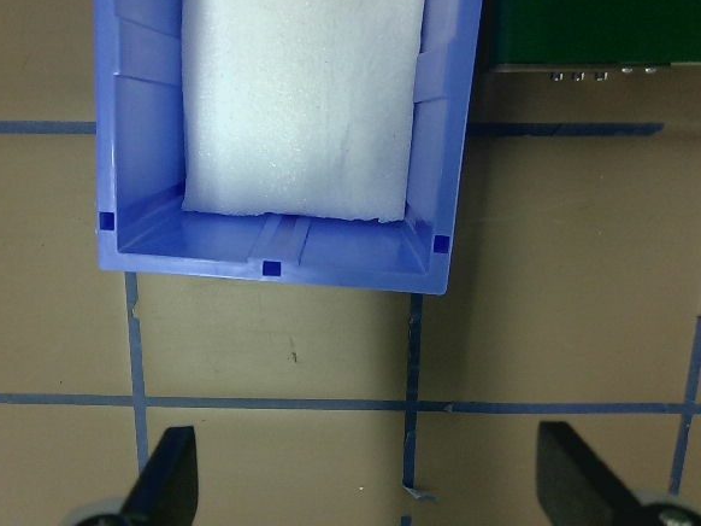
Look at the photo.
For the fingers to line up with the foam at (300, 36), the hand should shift 0.027 m to the left.
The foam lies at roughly 0.382 m from the camera.
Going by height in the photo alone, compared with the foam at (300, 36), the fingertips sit lower.
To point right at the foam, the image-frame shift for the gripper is up.
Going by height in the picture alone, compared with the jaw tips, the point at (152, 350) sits higher.
